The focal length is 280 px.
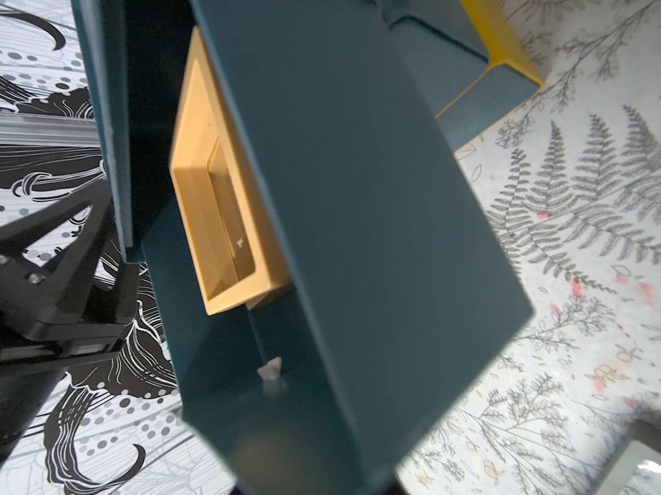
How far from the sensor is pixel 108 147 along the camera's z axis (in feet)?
0.295

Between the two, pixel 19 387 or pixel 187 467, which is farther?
pixel 187 467

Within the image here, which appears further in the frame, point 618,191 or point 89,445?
point 89,445

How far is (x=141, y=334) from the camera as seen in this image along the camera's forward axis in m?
0.526

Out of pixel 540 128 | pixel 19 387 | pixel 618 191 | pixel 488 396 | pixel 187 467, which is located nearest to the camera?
pixel 19 387

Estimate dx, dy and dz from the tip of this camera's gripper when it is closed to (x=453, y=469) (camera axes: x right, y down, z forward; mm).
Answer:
(124, 151, 181)

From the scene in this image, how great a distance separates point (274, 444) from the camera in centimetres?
7.5

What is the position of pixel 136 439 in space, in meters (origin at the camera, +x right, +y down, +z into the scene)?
(-0.365, 0.336, 0.500)

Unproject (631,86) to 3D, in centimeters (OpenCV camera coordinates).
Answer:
(15.8, -8.0, 15.5)

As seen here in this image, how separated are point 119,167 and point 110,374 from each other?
1.857ft

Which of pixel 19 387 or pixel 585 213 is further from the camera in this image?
pixel 585 213

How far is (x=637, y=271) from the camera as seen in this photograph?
0.164 metres

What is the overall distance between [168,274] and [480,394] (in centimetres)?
26.7

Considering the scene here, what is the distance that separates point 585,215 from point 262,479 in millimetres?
215

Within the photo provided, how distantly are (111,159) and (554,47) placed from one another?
24.3 cm

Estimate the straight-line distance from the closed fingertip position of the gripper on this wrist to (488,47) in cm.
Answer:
16.4

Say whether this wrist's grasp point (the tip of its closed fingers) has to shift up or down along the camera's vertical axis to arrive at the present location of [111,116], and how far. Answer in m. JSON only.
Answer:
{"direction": "up", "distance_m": 0.087}

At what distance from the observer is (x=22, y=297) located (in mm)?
132

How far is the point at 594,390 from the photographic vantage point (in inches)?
7.35

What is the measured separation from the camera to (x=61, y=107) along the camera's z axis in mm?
461

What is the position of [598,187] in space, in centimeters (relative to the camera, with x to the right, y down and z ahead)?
(15.6, -3.3, 17.1)

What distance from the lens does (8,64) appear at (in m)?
0.361

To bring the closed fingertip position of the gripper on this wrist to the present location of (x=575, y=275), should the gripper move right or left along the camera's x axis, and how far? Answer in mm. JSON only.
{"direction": "right", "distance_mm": 160}

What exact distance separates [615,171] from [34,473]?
0.776 metres

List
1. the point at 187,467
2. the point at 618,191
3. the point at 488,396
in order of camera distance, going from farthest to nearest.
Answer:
the point at 187,467
the point at 488,396
the point at 618,191

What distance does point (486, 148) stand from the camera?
0.212 meters

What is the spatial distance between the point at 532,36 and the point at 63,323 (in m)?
0.318
